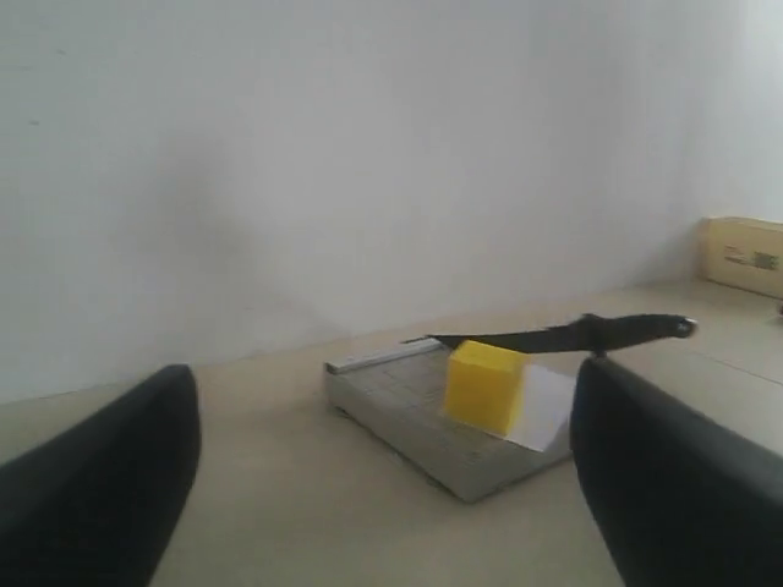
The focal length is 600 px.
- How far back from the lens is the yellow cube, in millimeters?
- 550 mm from the camera.
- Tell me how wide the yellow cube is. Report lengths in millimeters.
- 73 mm wide.
